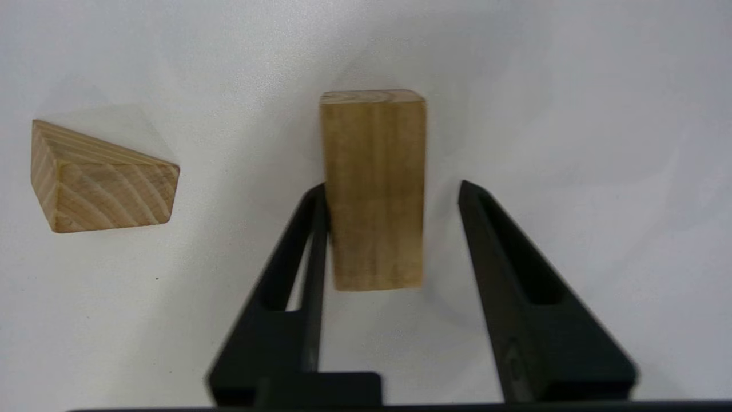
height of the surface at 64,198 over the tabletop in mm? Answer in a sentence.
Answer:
Its height is 23 mm.
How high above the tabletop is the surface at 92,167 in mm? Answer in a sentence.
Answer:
It's 19 mm up.
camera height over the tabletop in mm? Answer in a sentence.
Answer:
It's 129 mm up.
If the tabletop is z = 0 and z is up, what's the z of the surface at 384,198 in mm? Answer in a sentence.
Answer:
It's 17 mm up.
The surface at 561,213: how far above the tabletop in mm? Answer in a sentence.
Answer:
Its height is 0 mm.
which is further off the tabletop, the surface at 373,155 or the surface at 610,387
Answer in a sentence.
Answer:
It's the surface at 610,387.
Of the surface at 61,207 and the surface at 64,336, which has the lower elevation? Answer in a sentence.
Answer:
It's the surface at 64,336.
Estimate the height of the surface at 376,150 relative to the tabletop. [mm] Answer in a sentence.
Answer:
It's 16 mm up.
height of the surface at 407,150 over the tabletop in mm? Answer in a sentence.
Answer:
It's 16 mm up.
